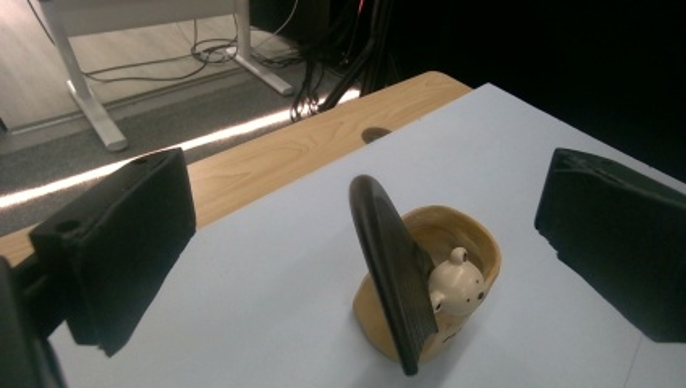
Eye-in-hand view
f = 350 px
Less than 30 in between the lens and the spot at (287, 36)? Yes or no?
No.

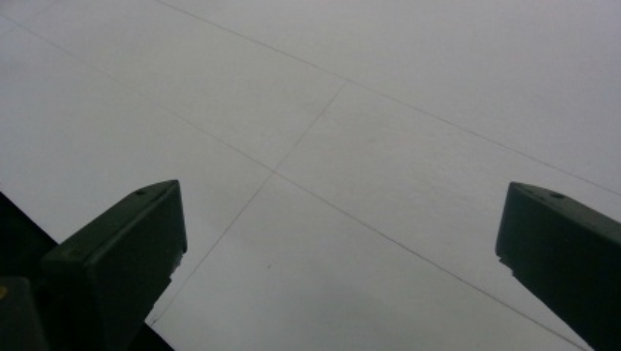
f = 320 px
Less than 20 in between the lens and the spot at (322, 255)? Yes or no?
Yes.

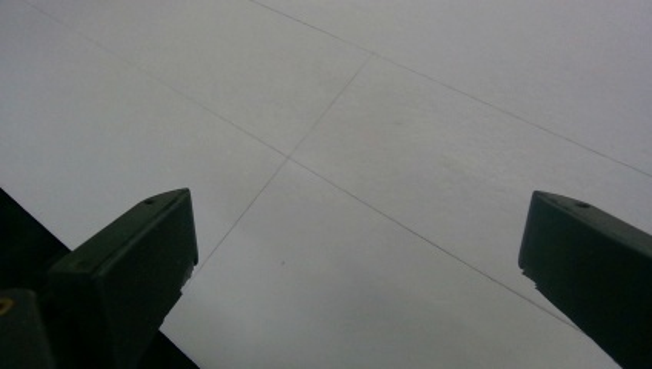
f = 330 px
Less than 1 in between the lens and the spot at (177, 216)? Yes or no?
No.

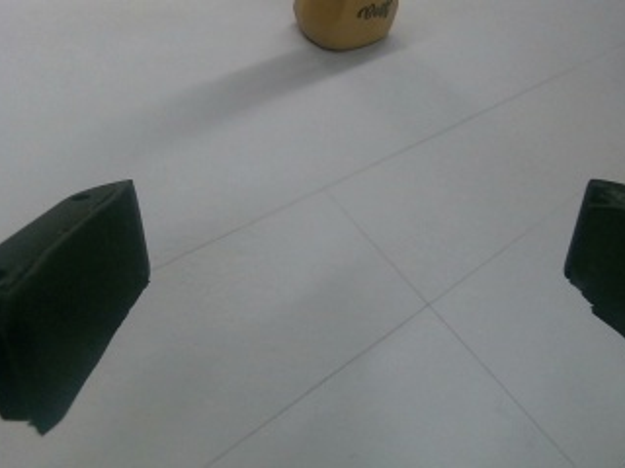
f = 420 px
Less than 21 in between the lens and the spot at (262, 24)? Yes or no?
Yes.

